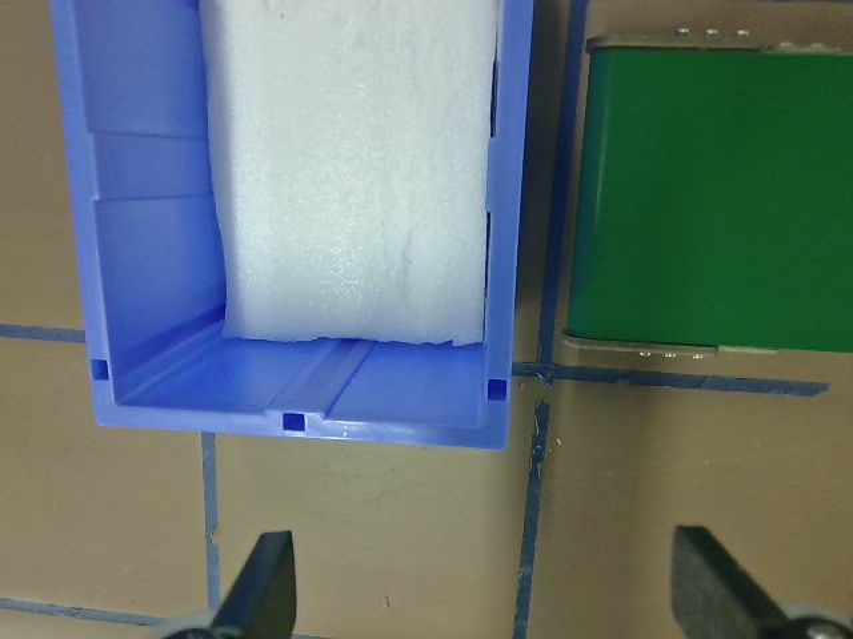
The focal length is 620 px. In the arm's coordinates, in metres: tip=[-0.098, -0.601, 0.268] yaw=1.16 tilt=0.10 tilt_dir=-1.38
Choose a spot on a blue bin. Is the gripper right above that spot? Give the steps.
Blue bin: pixel (164, 366)
Spot straight below the gripper: (481, 398)
Offset right in the image ~ -0.175 m
Offset up in the image ~ 0.006 m
Image right, in the arm's axes = (cos(yaw), sin(yaw)) = (cos(1.16), sin(1.16)) = (0.399, 0.917)
Image up, in the arm's axes = (-sin(yaw), cos(yaw)) = (-0.917, 0.399)
Move = offset right * image right + offset up * image up = -0.175 * (0.399, 0.917) + 0.006 * (-0.917, 0.399) = (-0.075, -0.158) m
Target = tip + move = (-0.098, -0.601) + (-0.075, -0.158) = (-0.173, -0.759) m
Length of the move = sqrt((-0.075)**2 + (-0.158)**2) = 0.175 m
Lined up (within 0.02 m)? 0.175 >= 0.02, so no
